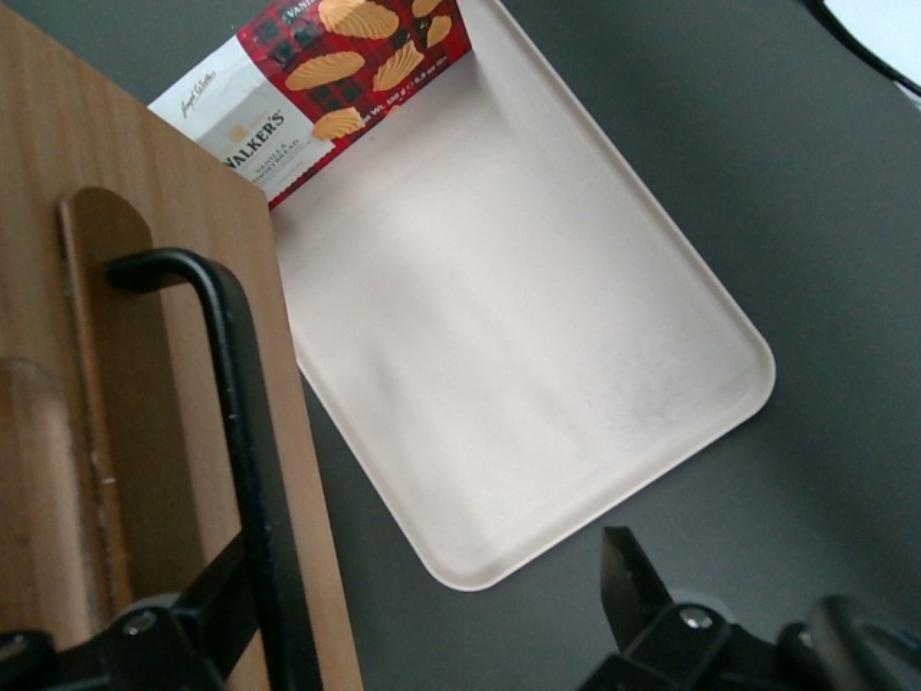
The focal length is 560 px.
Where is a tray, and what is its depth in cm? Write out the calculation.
Position in the image: (520, 346)
Edge pixels: (357, 143), (627, 496)
Size in pixels = √((627 - 357)² + (496 - 143)²) = 444 px
Physical size ≈ 31.9 cm
Depth = focal length × physical size / size in pixels = 560 × 31.9 / 444 = 40.2 cm
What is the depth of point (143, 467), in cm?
13.9
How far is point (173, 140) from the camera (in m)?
0.198
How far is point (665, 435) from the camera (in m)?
0.369
